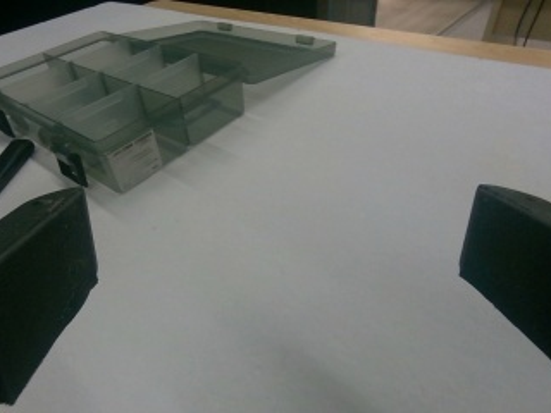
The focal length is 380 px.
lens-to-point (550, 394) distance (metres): 0.139
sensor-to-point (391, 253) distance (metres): 0.191
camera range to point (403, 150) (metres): 0.256
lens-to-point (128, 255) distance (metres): 0.199
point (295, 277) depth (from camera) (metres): 0.183
